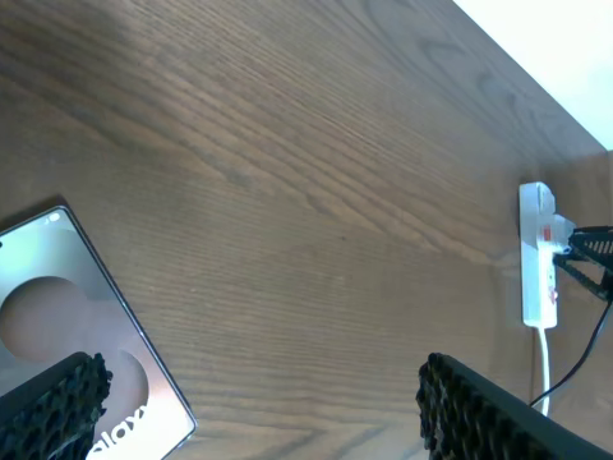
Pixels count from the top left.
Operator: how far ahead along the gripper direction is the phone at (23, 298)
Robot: 0.111m
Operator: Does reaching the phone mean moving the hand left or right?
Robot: left
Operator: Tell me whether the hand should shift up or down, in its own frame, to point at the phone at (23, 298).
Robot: down
